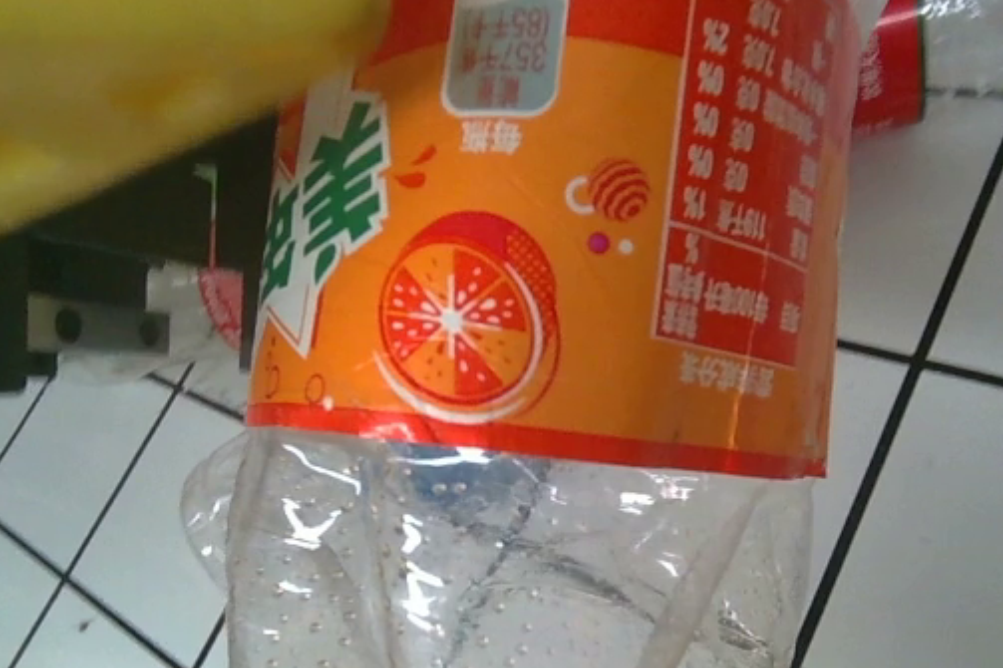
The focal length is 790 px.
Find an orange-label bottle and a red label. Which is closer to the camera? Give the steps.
Orange-label bottle: pixel (555, 224), depth: about 5.9 cm
Red label: pixel (892, 80), depth: about 23.0 cm
Compare the depths: 5.9 < 23.0
Closer: orange-label bottle
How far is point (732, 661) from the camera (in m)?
0.08
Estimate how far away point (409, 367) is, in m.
0.06
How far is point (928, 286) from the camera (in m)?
0.24
